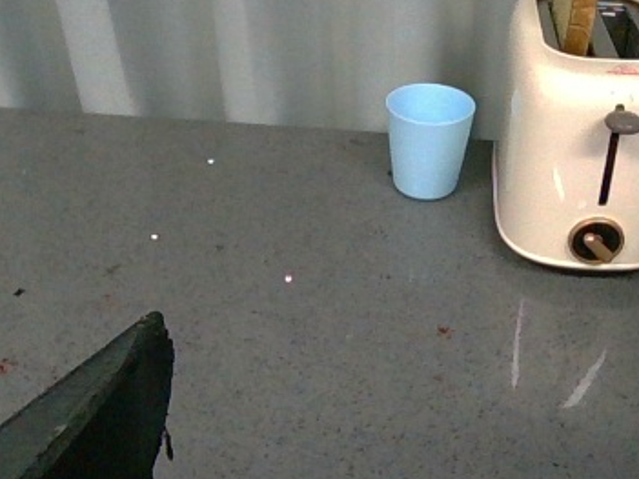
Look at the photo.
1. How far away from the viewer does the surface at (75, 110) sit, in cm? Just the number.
82.2
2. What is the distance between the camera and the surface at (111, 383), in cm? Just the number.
8.6
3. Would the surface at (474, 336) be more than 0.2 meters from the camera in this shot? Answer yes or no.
Yes.
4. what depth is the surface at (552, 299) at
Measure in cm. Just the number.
53.1
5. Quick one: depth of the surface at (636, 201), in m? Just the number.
0.494
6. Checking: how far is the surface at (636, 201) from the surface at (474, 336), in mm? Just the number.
150
